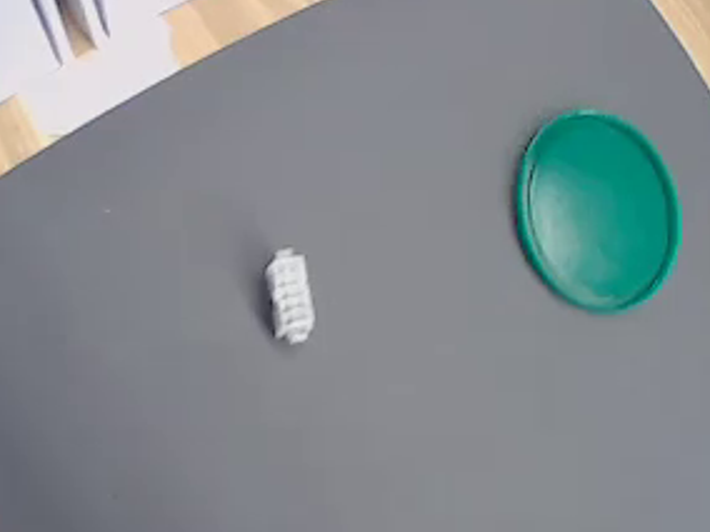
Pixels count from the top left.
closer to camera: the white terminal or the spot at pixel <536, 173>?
The white terminal
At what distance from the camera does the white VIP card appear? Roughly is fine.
Not in view
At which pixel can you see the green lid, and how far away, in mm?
<598, 208>, 280 mm
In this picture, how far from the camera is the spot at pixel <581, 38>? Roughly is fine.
300 mm
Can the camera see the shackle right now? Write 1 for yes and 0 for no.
0
